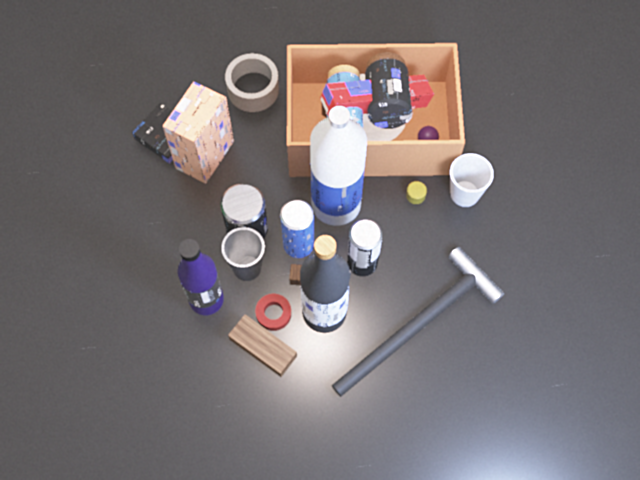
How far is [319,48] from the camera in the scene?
1.675m

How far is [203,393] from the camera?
1.558 m

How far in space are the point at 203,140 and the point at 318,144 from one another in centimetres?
23.8

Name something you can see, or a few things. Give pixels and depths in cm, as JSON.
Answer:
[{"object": "jar", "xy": [388, 91], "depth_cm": 160.5}, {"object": "block", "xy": [263, 345], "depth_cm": 156.0}]

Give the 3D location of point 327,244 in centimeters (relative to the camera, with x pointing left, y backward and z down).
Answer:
(-1.1, -133.4, 0.6)

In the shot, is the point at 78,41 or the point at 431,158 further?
the point at 78,41

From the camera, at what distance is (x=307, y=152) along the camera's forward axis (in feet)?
5.329

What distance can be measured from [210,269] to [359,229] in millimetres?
247

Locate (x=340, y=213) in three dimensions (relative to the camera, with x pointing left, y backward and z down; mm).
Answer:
(-35, -1626, -46)

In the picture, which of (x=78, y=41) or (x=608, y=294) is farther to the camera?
(x=78, y=41)

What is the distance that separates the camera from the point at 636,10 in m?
1.848

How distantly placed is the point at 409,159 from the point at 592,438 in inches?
21.88

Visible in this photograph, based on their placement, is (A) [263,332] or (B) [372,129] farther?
(B) [372,129]

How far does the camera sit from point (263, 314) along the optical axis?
1590 mm

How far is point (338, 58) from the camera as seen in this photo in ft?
5.595

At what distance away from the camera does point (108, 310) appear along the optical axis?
1.613 meters

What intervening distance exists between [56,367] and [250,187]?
17.34 inches

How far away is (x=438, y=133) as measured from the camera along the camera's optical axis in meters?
1.708
